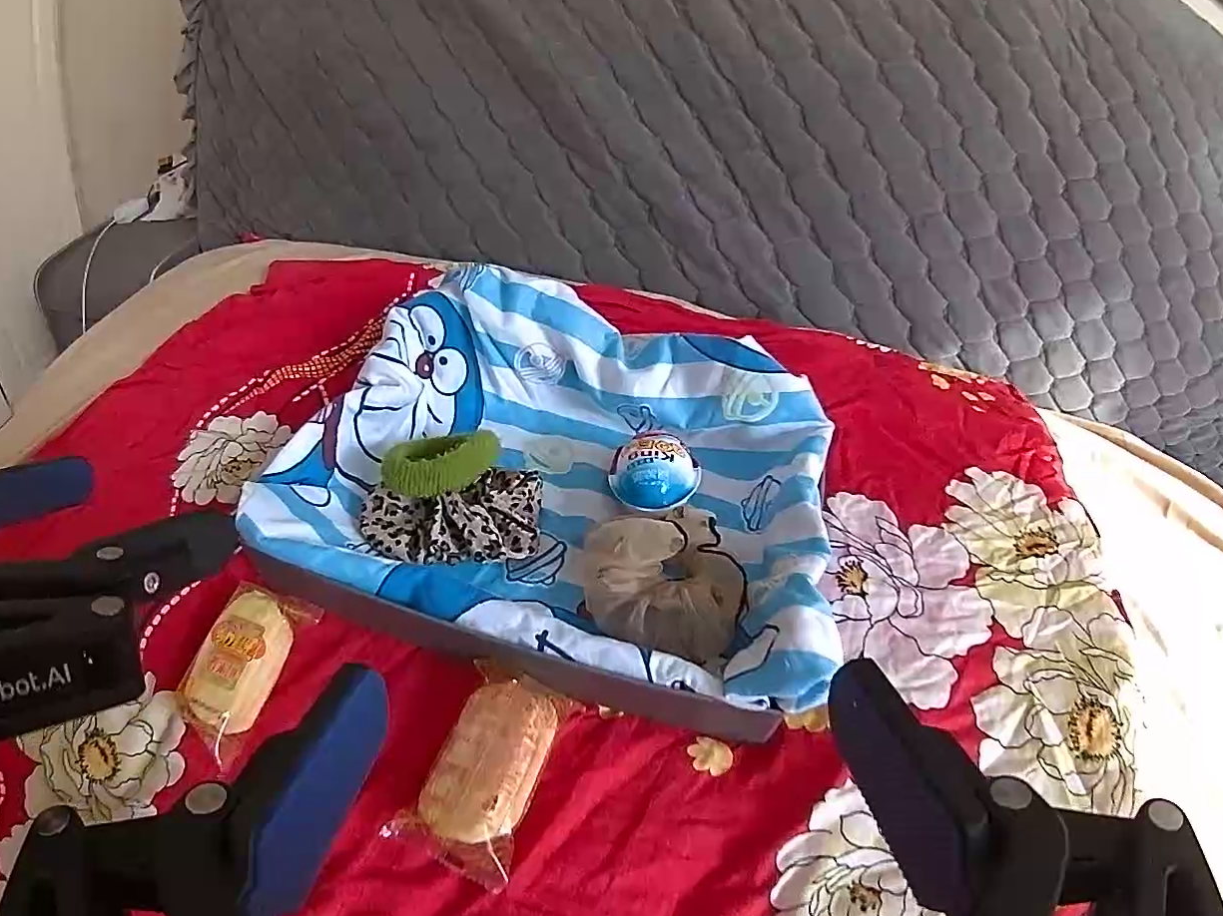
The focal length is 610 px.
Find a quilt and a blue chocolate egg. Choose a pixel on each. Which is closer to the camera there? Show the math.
Quilt: pixel (669, 899), depth ≈ 21.9 cm
Blue chocolate egg: pixel (657, 471), depth ≈ 33.7 cm
Comparison: 21.9 < 33.7
Closer: quilt
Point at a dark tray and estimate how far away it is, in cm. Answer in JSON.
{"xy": [414, 624], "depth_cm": 28.6}
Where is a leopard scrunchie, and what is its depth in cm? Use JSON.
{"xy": [452, 522], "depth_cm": 32.8}
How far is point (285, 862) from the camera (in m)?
0.07
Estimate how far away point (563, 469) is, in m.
0.40
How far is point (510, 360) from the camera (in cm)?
42.3
